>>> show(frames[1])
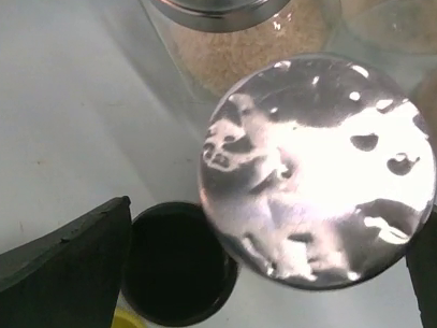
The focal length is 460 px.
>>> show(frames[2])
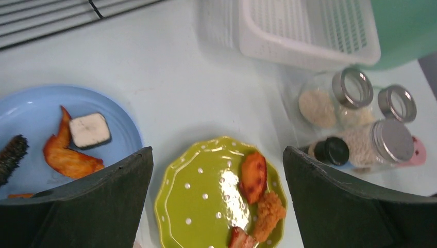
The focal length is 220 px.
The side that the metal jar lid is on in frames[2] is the right.
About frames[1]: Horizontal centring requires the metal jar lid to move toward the left.
